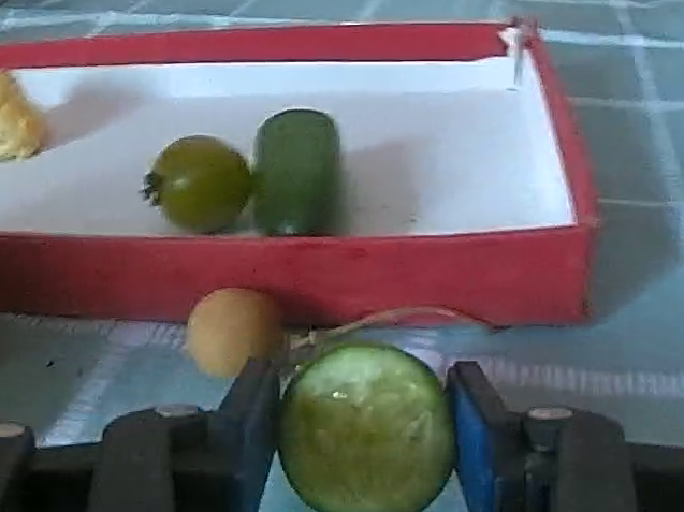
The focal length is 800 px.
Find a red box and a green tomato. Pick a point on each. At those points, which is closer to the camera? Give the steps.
Red box: at (6, 263), depth: about 23.4 cm
Green tomato: at (198, 181), depth: about 27.4 cm
Compare the depths: 23.4 < 27.4
Answer: red box
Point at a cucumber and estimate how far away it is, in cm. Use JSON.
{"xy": [292, 143], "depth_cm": 28.4}
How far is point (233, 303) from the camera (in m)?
0.216
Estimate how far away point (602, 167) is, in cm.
33.2
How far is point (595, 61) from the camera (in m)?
0.453
